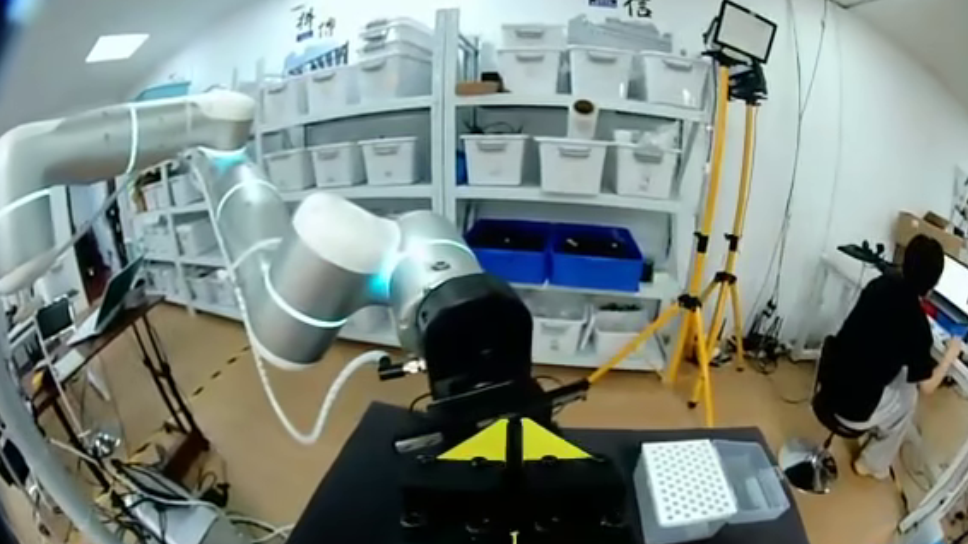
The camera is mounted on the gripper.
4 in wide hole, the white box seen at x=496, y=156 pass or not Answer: no
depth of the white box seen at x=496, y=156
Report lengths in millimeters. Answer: About 1499 mm.
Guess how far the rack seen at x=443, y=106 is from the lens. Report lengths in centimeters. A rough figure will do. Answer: 141 cm or so.
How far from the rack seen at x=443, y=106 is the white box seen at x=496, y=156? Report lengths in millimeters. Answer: Best guess: 330 mm.
